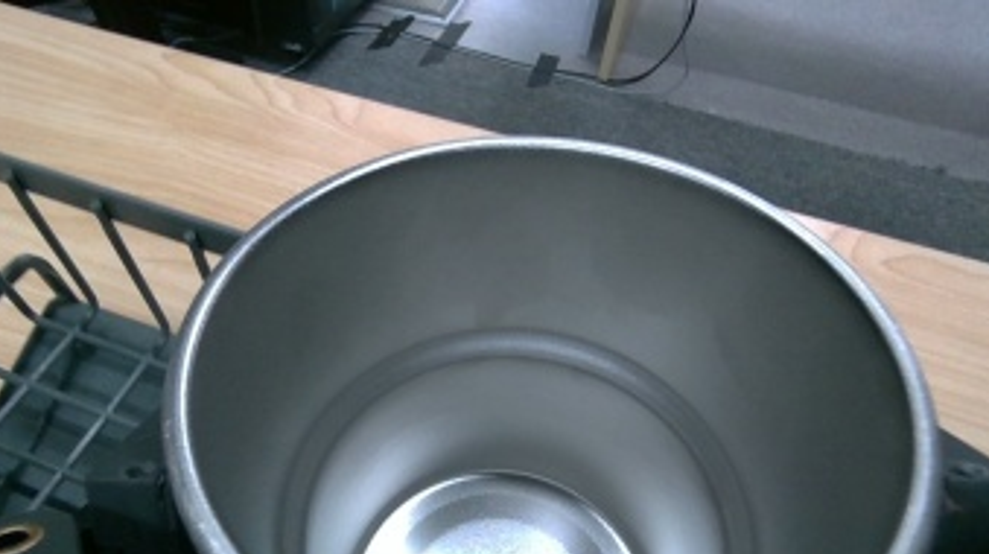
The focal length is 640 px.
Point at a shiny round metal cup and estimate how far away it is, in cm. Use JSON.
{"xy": [552, 441], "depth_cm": 11.5}
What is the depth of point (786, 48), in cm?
154.0
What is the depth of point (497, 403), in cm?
11.1
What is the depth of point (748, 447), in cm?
8.4
